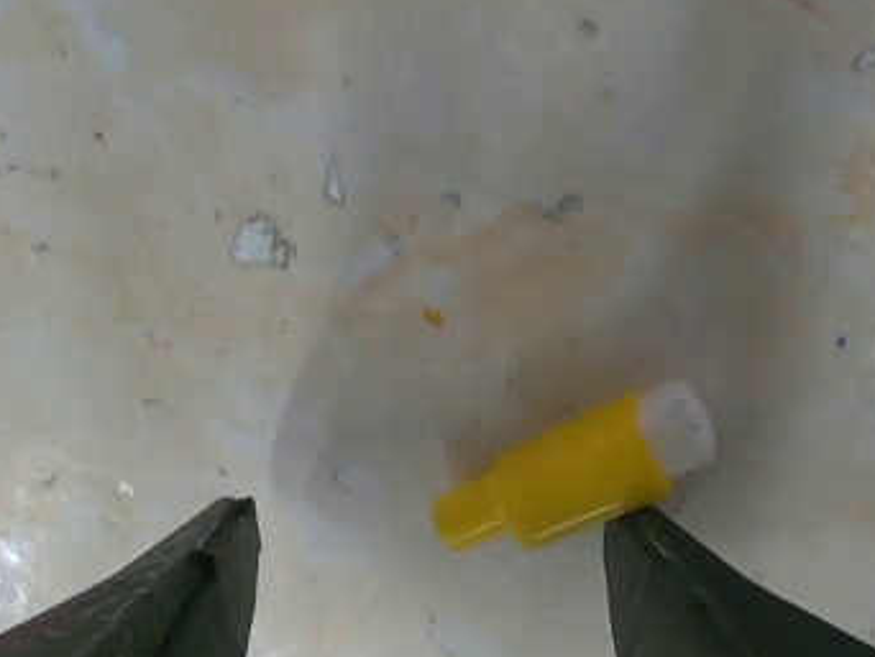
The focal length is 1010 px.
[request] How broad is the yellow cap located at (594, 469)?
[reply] About 1.4 centimetres.
